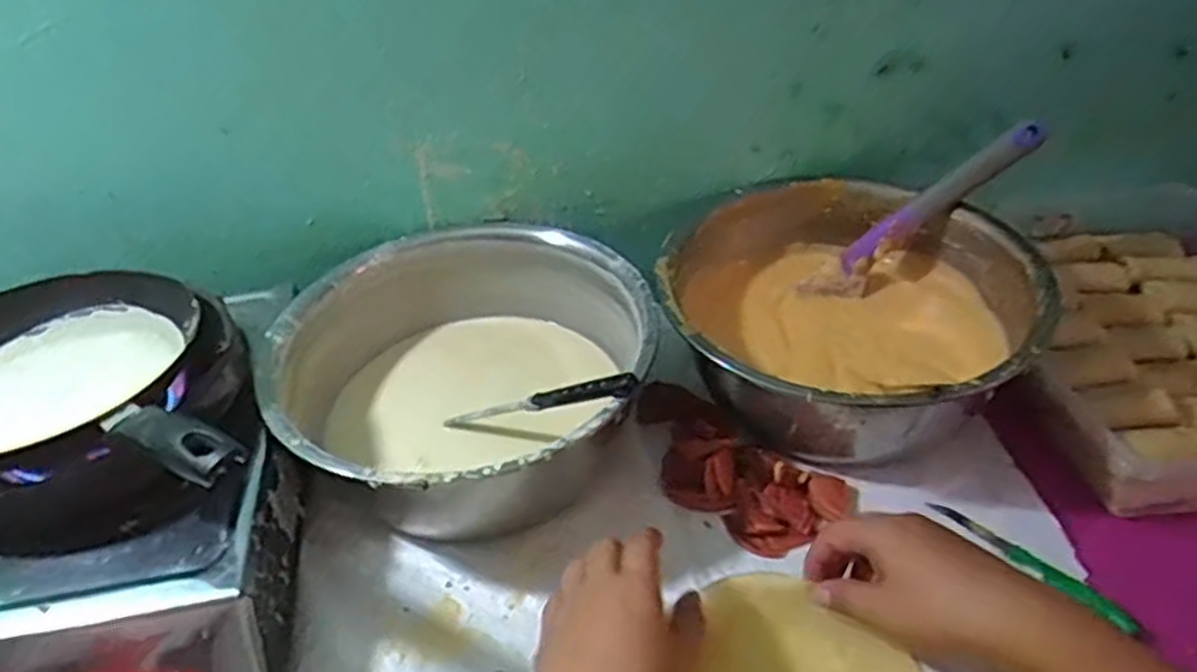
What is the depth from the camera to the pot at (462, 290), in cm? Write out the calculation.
Edges: (252, 352), (657, 352)
Real size across the view: about 33.6 cm
Size in the image = 657 - 252 = 405 px
Focal length: about 830 px
Depth = focal length * real size / size in the image = 830 * 33.6 / 405 = 68.9 cm
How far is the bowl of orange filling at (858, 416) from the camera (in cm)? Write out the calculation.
Edges: (662, 305), (1061, 305)
Real size across the view: about 33.5 cm
Size in the image = 1061 - 662 = 399 px
Depth = focal length * real size / size in the image = 830 * 33.5 / 399 = 69.7 cm
